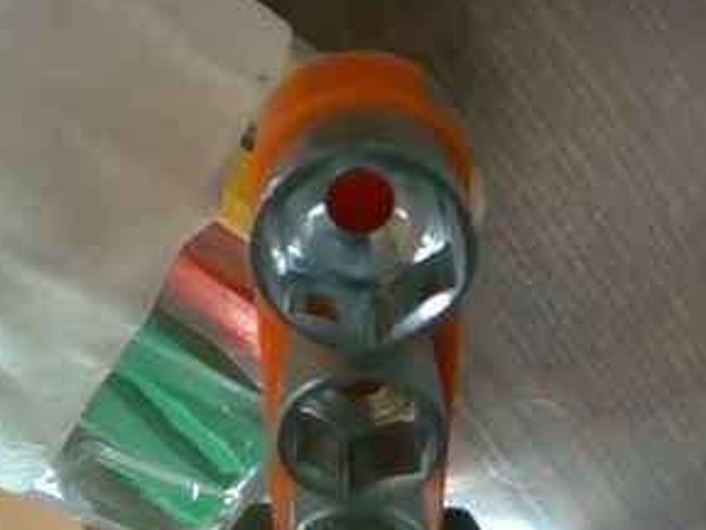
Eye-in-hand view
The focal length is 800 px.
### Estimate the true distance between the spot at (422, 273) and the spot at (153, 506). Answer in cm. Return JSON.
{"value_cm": 7.0}

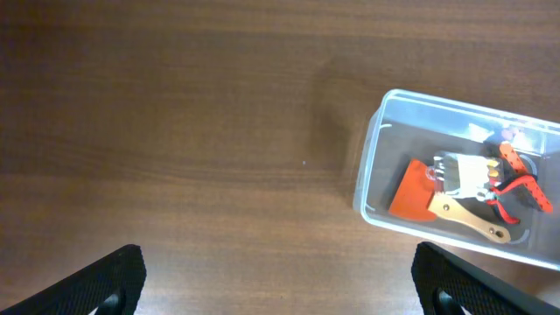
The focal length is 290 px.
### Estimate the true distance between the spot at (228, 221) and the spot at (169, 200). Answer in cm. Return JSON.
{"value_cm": 10.5}

